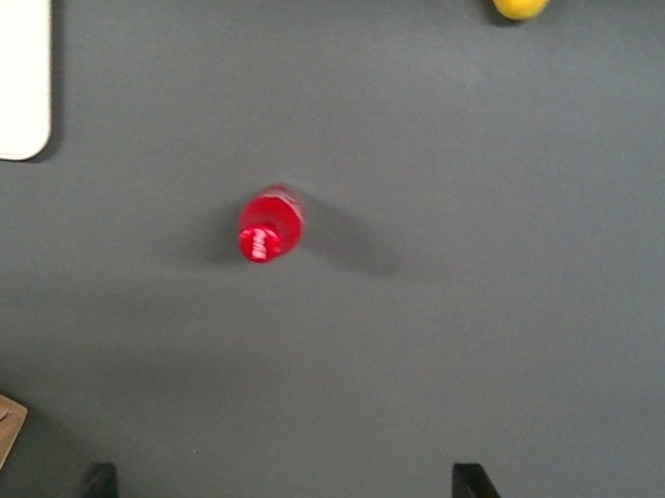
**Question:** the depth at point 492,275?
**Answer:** 59.3 cm from the camera.

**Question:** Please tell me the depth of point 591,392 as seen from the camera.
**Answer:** Around 62.1 cm.

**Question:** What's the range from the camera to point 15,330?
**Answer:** Roughly 59.1 cm from the viewpoint.

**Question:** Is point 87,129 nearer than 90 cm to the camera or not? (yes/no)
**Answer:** Yes

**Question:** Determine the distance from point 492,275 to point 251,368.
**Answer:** Looks like 27.2 cm.

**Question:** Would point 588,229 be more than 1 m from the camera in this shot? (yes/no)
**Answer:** No

